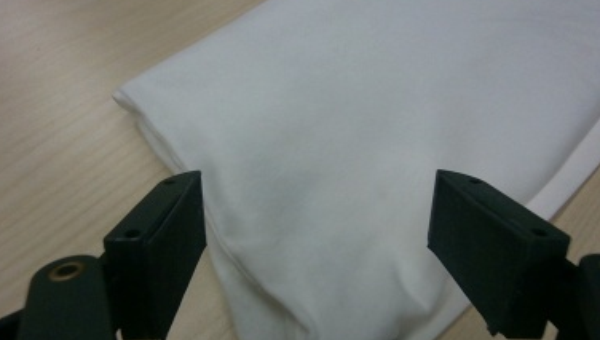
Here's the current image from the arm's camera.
Say how much deeper the spot at pixel (557, 27) sits than the spot at pixel (15, 165).
A) 0.7 cm B) 3.5 cm C) 0.3 cm D) 1.6 cm
=> B
What's the distance from my viewpoint to the spot at pixel (232, 8)?
A) 40.7 cm B) 25.5 cm
=> B
Camera-to-spot at pixel (163, 55) range?
A) 10.6 cm B) 22.8 cm C) 15.5 cm D) 33.5 cm
=> B
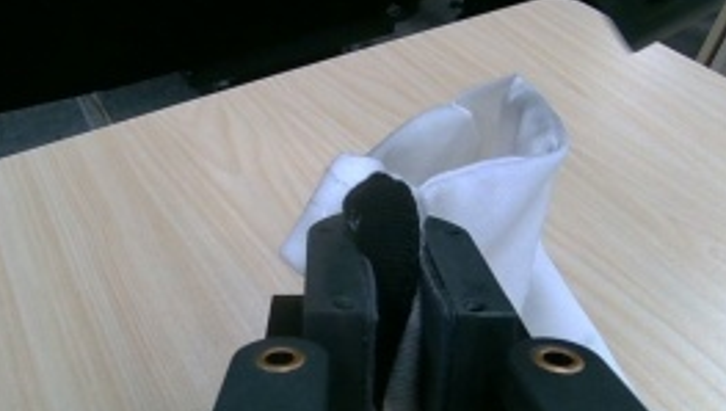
Say how much deeper the spot at pixel (619, 153) sits than the spot at pixel (476, 398).
A) 52.8 cm B) 90.4 cm C) 30.9 cm
=> C
What's the distance from my viewpoint to the spot at pixel (398, 346)?
A) 6.2 cm B) 8.8 cm C) 4.4 cm
=> B
Camera-to-spot at pixel (95, 199) range?
A) 51.6 cm B) 32.7 cm C) 81.3 cm
=> B
